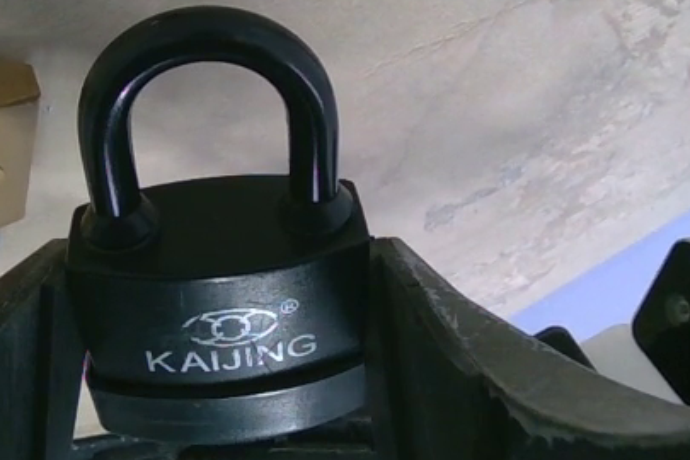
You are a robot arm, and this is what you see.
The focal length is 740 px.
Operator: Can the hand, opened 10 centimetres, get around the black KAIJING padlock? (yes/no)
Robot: yes
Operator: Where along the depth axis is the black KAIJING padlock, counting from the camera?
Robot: 12.1 centimetres
